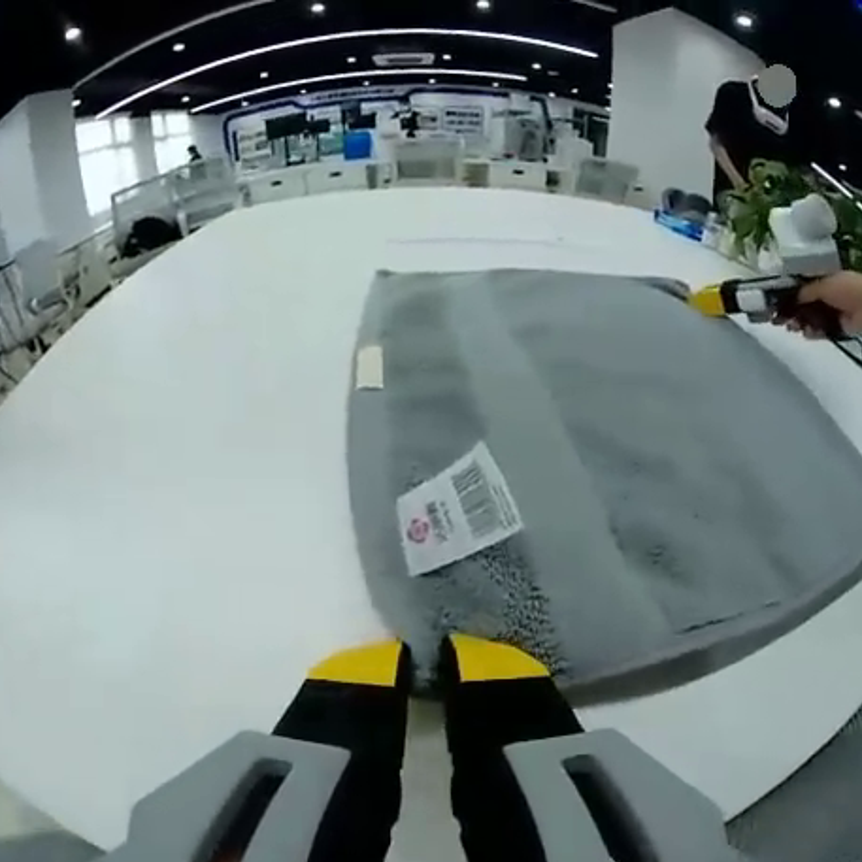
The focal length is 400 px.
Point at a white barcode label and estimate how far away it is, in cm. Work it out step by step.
Pixel: (457, 510)
Edges: (402, 531), (507, 484)
Size in the image = sqrt((507 - 402)^2 + (531 - 484)^2) = 115 px
Actual size: about 4.5 cm
Distance from the camera = focal length * actual size / size in the image = 400 * 4.5 / 115 = 15.7 cm
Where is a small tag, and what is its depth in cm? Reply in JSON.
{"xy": [370, 366], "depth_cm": 23.4}
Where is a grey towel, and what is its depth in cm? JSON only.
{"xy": [646, 453], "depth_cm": 17.4}
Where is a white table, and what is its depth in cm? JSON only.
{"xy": [136, 472], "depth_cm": 17.1}
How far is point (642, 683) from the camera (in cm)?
10.8
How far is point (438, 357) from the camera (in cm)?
23.4
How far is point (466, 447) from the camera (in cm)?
17.5
